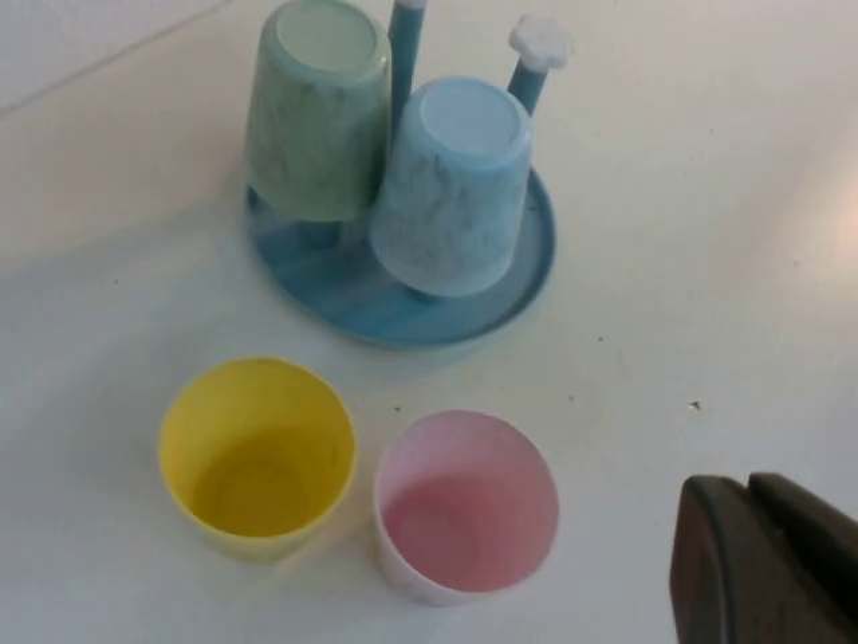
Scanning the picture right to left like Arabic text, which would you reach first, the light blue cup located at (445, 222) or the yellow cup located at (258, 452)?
the light blue cup
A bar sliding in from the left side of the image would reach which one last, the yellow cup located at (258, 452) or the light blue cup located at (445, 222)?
the light blue cup
